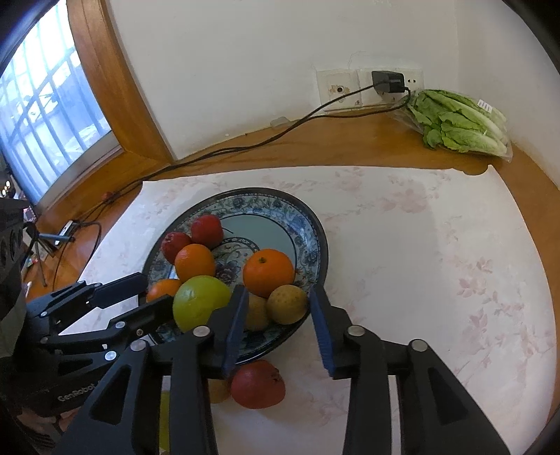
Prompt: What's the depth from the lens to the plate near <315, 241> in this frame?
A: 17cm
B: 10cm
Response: A: 17cm

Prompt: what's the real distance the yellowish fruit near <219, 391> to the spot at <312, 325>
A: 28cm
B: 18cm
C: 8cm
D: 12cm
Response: C: 8cm

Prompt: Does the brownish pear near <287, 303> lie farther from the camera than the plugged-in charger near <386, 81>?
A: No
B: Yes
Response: A: No

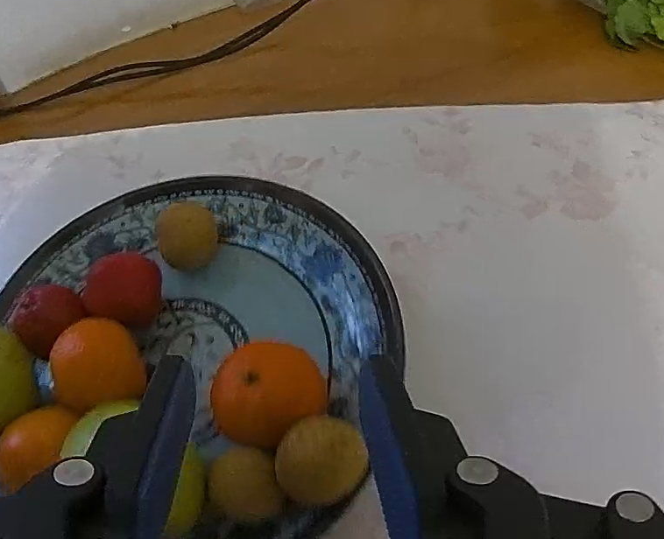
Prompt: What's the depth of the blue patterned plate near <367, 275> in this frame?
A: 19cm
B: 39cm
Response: A: 19cm

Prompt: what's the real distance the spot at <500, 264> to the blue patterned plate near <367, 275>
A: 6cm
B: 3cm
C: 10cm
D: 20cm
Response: A: 6cm

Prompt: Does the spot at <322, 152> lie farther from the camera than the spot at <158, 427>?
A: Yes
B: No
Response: A: Yes

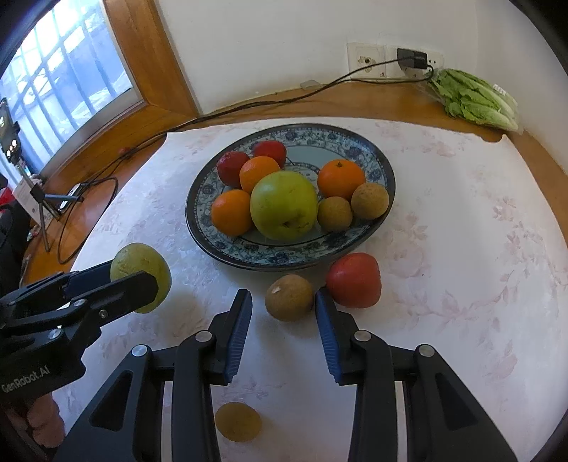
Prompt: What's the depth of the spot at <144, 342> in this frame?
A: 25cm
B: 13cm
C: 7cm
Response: B: 13cm

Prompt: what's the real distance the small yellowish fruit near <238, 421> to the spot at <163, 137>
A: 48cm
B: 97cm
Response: A: 48cm

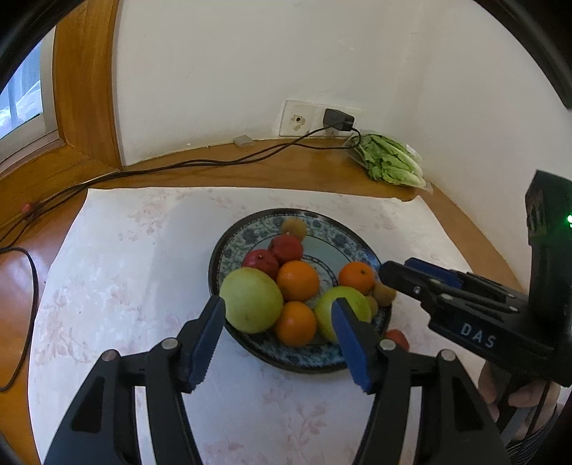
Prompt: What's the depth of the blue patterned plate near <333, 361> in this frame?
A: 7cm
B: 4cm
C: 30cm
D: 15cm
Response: D: 15cm

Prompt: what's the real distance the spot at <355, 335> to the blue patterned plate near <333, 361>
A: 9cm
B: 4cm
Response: A: 9cm

